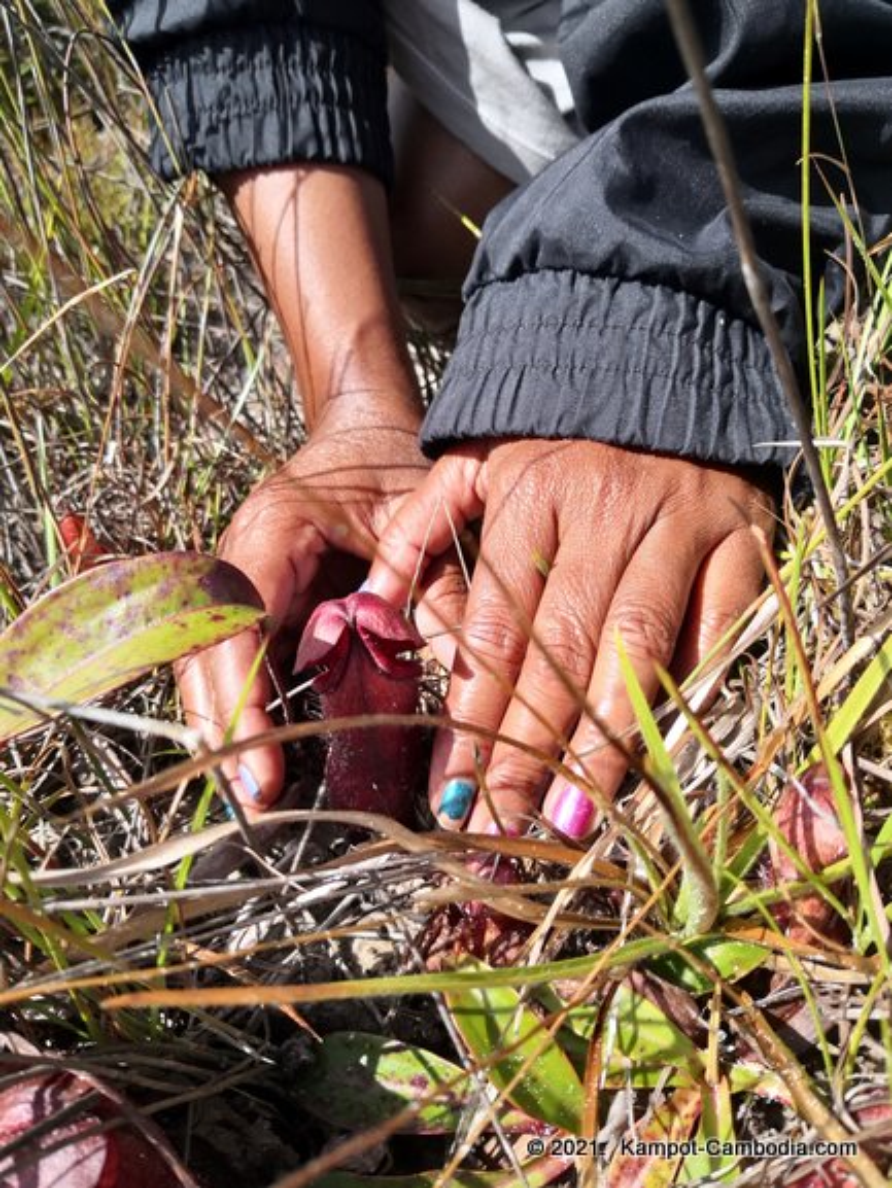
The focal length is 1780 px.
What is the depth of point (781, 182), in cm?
57.2
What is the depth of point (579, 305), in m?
0.56
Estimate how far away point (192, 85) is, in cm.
63.8
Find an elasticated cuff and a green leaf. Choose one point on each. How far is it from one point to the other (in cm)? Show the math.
Elasticated cuff: pixel (612, 371), depth ≈ 55.2 cm
Green leaf: pixel (674, 812), depth ≈ 40.8 cm
Gap across the image ≈ 11.9 cm
Depth gap = 55.2 - 40.8 = 14.4 cm
Total distance = sqrt(gap across the image^2 + depth gap^2) = sqrt(11.9^2 + 14.4^2) = 18.7 cm
